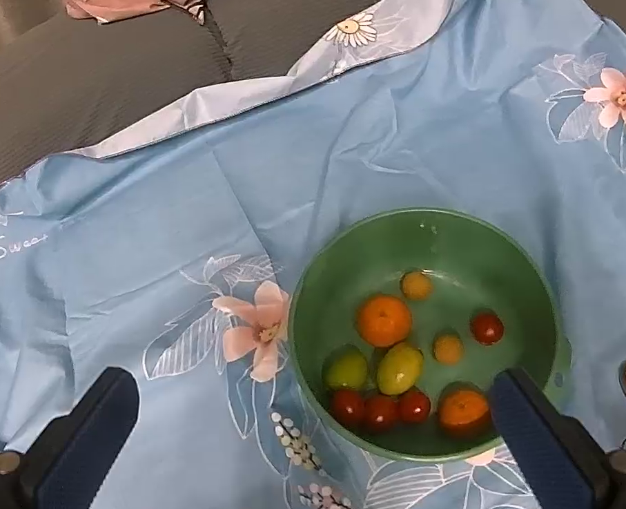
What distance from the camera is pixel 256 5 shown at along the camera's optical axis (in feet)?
1.631

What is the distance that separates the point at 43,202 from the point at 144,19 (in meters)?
0.272

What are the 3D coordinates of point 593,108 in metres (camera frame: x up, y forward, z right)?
(0.205, 0.475, 0.394)

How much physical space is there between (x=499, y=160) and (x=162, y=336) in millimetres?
432

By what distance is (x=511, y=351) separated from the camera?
0.335 metres

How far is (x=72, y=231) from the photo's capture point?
1.616 ft

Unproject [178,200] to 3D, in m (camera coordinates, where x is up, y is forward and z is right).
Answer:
(0.065, 0.492, -0.163)

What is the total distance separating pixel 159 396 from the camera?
35.2 cm

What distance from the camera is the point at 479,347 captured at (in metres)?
0.346

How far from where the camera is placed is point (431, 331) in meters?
0.360

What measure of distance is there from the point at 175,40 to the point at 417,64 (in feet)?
1.072

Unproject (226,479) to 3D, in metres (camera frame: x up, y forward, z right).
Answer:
(-0.189, 0.315, -0.074)

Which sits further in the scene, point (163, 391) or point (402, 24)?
point (402, 24)

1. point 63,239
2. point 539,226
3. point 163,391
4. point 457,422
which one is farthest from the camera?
point 63,239

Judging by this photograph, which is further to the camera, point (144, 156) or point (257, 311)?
point (144, 156)

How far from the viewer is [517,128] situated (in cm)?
50.6

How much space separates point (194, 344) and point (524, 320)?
0.948 feet

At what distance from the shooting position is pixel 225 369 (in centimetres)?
36.4

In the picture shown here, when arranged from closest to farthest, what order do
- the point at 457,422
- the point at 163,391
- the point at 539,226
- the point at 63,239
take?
the point at 457,422, the point at 163,391, the point at 539,226, the point at 63,239

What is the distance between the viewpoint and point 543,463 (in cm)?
7.6

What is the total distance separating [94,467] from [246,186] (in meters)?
0.424

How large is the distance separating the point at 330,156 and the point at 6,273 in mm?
452
